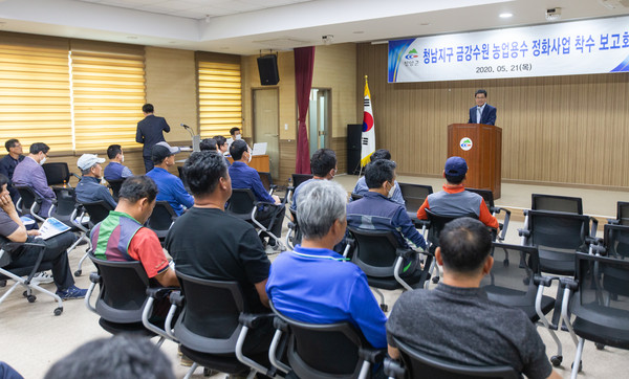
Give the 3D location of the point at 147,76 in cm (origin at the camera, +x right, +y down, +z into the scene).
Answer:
(-313, -211, 992)

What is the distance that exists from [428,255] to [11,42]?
7.50m

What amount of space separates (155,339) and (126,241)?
146 centimetres

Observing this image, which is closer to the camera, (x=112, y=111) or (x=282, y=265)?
(x=282, y=265)

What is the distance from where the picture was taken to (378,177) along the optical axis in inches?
144

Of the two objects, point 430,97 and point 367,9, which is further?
point 430,97

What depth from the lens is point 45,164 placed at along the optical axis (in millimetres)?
8102

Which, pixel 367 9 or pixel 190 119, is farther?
pixel 190 119

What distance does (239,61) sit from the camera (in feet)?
38.0

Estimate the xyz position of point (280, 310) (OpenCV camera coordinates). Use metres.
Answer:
(-0.14, 0.49, 2.16)

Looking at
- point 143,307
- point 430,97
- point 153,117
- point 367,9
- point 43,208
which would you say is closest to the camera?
point 143,307

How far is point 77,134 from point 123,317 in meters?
7.09

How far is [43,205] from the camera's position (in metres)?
6.39

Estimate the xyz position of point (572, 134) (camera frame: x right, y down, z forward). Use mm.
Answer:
(4714, -1004, 9664)

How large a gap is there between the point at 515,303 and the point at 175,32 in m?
7.81

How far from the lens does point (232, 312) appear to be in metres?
2.48

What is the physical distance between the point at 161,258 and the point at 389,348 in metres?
1.44

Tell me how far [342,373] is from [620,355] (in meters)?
2.29

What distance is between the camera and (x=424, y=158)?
11508mm

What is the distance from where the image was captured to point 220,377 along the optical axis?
3230 millimetres

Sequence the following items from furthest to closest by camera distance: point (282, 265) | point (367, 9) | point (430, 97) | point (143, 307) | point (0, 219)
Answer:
point (430, 97), point (367, 9), point (0, 219), point (143, 307), point (282, 265)

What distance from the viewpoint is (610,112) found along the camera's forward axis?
9211mm

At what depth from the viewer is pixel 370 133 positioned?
1084 centimetres
